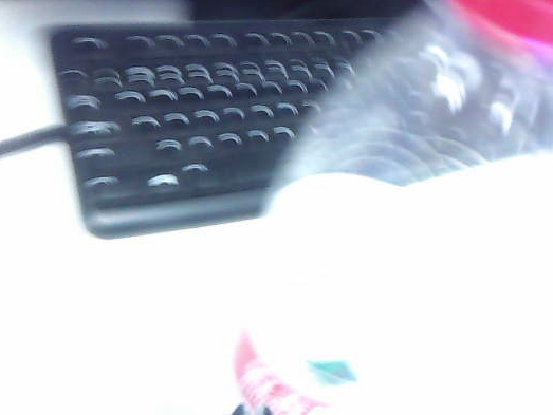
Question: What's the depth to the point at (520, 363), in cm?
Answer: 28.2 cm

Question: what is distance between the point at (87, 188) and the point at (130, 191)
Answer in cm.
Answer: 2.2 cm

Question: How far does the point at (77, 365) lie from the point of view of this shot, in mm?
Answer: 231 mm

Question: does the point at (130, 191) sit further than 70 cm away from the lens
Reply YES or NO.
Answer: NO

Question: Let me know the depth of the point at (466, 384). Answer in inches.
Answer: 10.5 in

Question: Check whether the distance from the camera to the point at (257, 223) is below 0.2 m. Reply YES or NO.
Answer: NO

